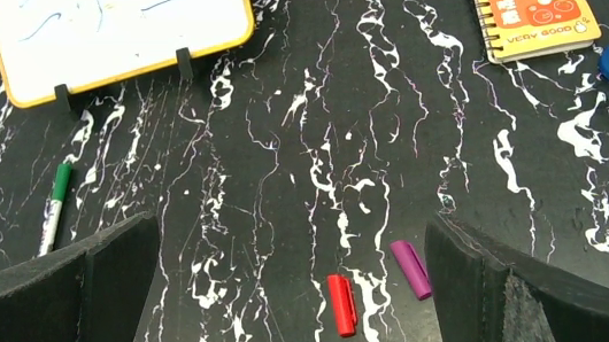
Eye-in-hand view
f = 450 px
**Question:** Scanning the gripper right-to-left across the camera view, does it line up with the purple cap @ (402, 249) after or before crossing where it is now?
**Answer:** before

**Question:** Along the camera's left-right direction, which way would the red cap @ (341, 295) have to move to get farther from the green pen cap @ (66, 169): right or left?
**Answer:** right

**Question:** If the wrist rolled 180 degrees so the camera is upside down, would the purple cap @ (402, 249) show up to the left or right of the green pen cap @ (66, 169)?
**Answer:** left

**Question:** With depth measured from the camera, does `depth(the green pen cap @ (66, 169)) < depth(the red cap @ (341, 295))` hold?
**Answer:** no

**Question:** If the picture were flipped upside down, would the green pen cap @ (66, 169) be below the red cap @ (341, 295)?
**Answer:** yes

